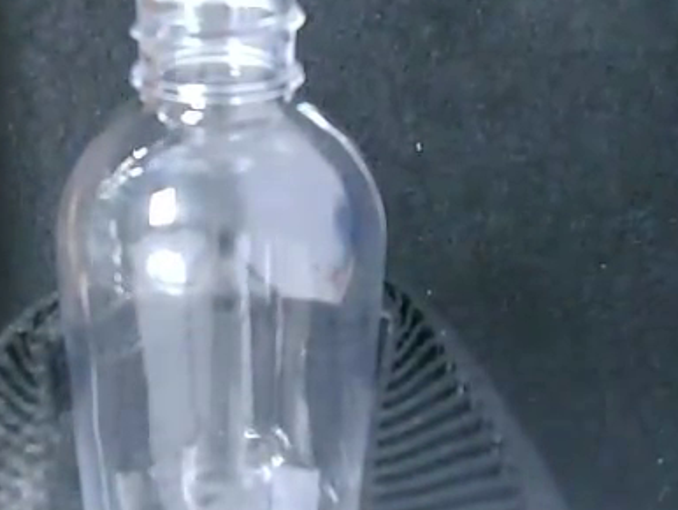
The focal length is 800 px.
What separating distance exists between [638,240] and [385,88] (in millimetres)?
61

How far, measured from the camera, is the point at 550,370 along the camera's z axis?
6.83 inches

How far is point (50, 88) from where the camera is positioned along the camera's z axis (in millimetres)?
169

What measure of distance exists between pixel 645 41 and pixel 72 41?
0.12 m

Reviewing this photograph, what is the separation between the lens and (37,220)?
0.552 feet

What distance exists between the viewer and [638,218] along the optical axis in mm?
176

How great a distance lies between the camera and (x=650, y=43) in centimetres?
17.7

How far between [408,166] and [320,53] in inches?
1.23

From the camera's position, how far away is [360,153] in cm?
17.3

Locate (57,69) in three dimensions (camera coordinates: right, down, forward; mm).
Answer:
(-62, -41, 169)

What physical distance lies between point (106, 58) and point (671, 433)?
143 millimetres

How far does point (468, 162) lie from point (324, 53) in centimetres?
3.9

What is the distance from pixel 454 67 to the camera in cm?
17.5

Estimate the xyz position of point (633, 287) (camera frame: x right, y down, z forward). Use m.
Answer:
(0.061, 0.006, 0.175)

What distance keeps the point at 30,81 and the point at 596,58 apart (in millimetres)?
123

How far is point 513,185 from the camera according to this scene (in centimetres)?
17.4

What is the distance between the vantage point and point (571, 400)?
0.569ft

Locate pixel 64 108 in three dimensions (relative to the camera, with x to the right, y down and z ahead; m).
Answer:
(-0.060, -0.032, 0.169)
